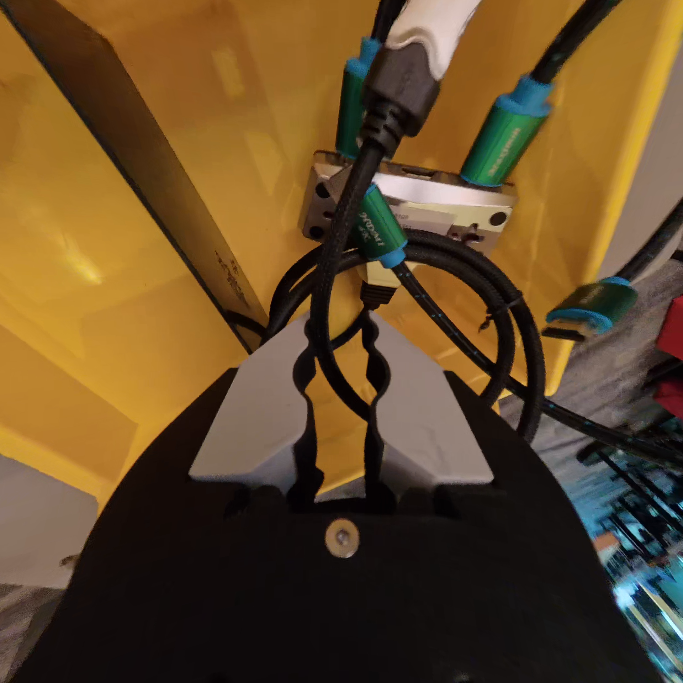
How far is point <68, 419> from where the picture was taken, in centimetres? Return JSON.
=> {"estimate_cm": 17.6}
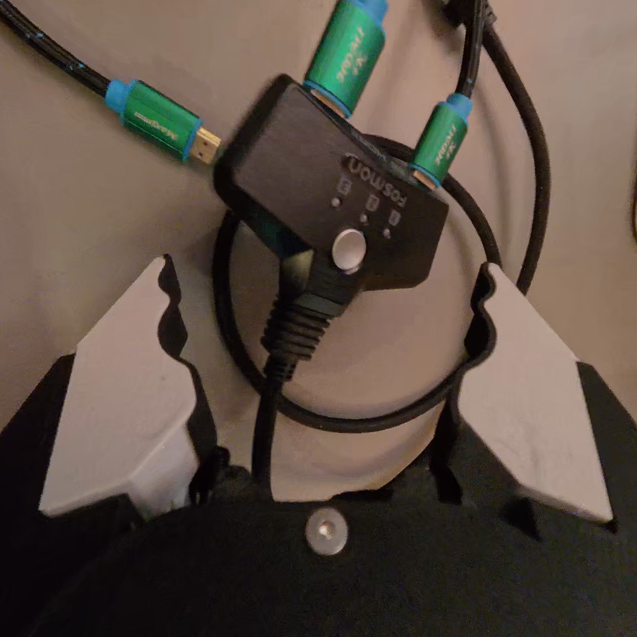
How far is point <391, 142> from where the picture was taken, in centimetres? Return JSON.
=> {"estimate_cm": 16.7}
